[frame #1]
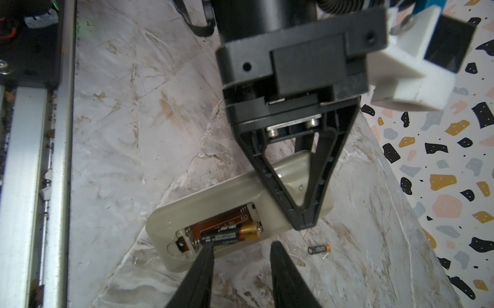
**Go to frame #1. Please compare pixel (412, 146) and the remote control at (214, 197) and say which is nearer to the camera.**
the remote control at (214, 197)

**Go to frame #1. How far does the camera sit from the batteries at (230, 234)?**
approx. 0.117 metres

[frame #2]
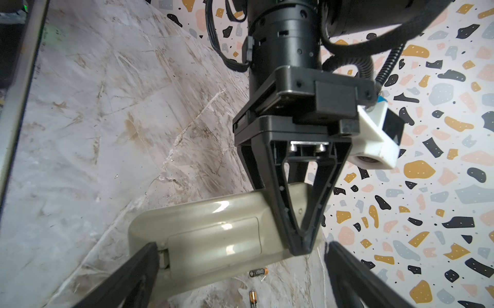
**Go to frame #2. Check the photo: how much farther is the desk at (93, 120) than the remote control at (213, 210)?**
approx. 0.115 metres

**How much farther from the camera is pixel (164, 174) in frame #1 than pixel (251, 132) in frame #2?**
0.099 metres

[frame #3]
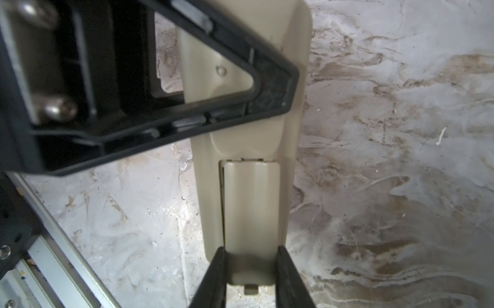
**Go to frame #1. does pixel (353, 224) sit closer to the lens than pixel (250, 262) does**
nope

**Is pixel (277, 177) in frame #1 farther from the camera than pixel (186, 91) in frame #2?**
nope

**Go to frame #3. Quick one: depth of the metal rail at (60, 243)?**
approx. 0.219 metres

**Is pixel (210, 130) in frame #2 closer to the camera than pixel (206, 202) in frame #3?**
nope

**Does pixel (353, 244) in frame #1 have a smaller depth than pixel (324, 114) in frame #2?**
nope

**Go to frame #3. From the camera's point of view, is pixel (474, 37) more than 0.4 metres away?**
nope

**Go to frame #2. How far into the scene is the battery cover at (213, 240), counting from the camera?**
approx. 0.104 metres

